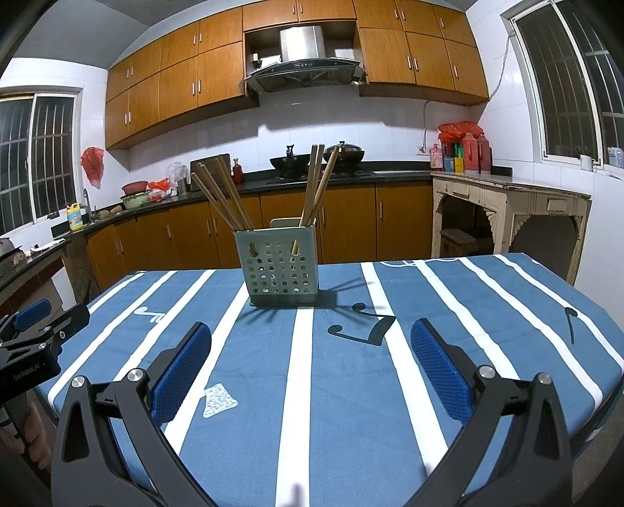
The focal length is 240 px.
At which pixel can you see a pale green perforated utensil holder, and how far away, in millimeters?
(279, 265), 400 millimeters

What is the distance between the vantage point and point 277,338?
343 millimetres

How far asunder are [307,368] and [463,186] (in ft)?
3.855

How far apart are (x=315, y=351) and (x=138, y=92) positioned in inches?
102.62

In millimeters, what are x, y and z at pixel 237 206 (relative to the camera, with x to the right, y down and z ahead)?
(-118, -74, 366)

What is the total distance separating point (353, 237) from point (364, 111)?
3.847 feet

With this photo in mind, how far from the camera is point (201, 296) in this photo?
47.7 cm

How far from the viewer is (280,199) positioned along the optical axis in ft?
5.129

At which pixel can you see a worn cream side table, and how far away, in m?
(507,195), 0.677 m

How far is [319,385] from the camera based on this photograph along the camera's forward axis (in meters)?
0.253

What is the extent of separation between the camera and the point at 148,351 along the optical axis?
0.991 ft

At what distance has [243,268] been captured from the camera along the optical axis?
16.17 inches

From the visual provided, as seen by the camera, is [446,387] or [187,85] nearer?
[446,387]

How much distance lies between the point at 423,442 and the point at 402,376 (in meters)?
0.096

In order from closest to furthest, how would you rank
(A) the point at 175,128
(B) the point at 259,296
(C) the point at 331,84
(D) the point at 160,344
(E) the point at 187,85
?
(D) the point at 160,344 < (B) the point at 259,296 < (E) the point at 187,85 < (C) the point at 331,84 < (A) the point at 175,128

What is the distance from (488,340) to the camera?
26.7cm

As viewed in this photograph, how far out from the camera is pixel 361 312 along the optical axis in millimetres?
389

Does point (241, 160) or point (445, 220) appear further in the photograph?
point (241, 160)

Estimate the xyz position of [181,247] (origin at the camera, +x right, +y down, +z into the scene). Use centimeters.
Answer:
(-103.8, -4.5, 172.5)
